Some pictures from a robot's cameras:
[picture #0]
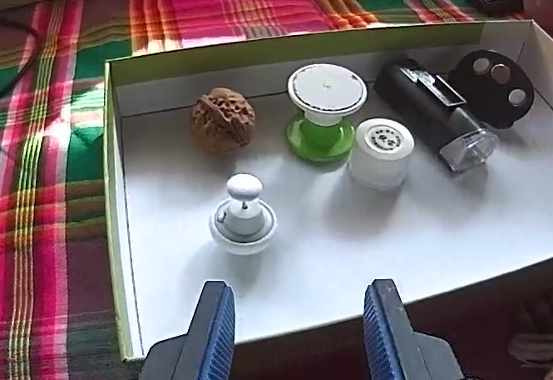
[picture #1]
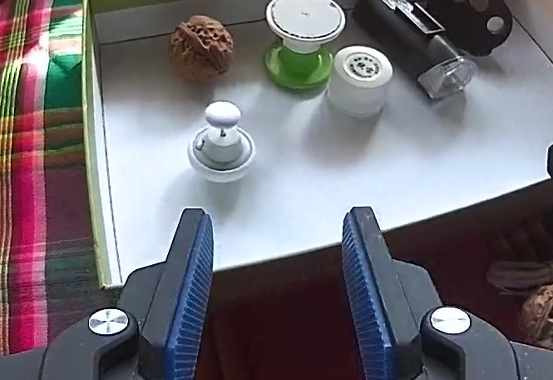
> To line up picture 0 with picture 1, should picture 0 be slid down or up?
Up
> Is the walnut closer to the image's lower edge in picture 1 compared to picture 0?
No
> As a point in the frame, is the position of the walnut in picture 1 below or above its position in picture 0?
Above
